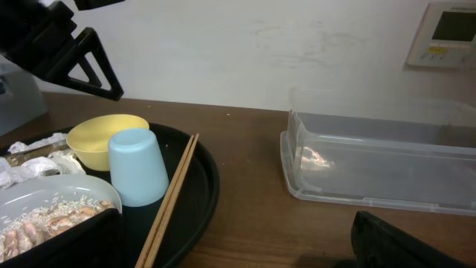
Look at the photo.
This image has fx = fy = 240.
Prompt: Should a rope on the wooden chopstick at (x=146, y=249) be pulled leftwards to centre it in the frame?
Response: No

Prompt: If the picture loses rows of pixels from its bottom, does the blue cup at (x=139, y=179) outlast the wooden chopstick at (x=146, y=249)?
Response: Yes

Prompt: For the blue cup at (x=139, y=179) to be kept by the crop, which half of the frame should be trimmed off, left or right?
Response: Right

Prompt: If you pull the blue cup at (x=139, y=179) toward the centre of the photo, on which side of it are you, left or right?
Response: Right

